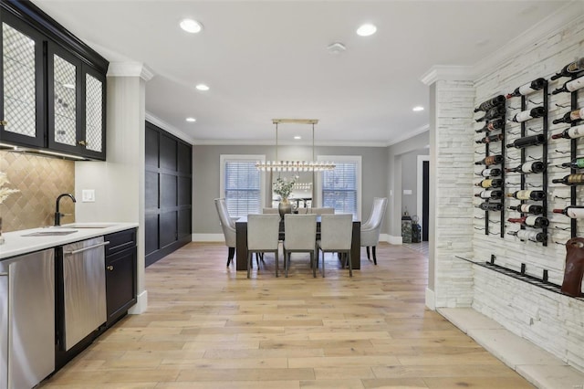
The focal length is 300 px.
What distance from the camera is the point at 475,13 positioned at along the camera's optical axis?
2.08 meters

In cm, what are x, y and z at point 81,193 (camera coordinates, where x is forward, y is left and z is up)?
(293, 204, 1)

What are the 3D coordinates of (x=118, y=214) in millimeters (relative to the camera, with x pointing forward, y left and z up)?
(2932, 1690, -191)

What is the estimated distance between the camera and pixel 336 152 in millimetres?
7426

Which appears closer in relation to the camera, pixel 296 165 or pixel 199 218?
pixel 296 165

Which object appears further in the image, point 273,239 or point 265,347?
point 273,239

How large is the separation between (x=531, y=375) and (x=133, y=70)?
4026 millimetres

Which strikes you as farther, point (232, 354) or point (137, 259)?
point (137, 259)

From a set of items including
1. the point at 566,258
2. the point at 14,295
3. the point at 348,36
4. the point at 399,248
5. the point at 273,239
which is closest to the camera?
the point at 14,295

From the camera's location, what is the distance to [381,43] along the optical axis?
8.16ft

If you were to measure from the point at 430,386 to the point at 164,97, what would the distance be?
410 centimetres

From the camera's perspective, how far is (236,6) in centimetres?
202

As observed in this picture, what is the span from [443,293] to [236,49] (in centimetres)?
307

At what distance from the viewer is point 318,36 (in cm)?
237

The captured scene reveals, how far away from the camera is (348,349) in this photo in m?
2.37

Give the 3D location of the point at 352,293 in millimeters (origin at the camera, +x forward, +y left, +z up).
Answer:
(3668, -738, -1205)

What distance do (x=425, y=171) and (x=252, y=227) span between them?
5301 mm

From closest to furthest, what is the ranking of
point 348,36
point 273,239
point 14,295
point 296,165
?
point 14,295
point 348,36
point 273,239
point 296,165

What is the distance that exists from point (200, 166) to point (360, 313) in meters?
5.50

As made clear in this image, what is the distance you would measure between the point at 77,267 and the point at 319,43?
2.51 meters

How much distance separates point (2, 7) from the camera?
1.87 meters

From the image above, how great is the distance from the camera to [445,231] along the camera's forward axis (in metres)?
3.06

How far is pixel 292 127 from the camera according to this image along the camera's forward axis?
5.80 meters
